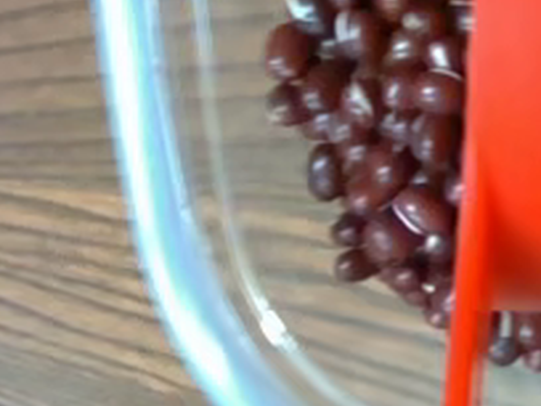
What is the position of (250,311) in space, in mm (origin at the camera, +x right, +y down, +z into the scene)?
(-4, 27, 218)

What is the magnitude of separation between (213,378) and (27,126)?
0.155 meters

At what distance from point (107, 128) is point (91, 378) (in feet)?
0.249

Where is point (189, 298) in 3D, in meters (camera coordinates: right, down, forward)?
(-0.010, 0.013, 0.119)

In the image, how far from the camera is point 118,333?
0.252m

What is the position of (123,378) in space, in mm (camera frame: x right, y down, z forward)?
(-39, 49, 255)

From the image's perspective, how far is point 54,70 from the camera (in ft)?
0.797

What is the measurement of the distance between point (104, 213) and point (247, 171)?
5.3cm

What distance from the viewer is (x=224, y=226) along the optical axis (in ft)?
0.711

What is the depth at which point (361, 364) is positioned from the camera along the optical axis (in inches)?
7.85

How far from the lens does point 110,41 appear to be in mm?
115

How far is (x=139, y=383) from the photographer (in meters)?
0.251

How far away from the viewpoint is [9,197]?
10.55 inches

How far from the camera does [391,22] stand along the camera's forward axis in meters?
0.120

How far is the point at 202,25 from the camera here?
20.6 cm

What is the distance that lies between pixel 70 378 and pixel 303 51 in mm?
173
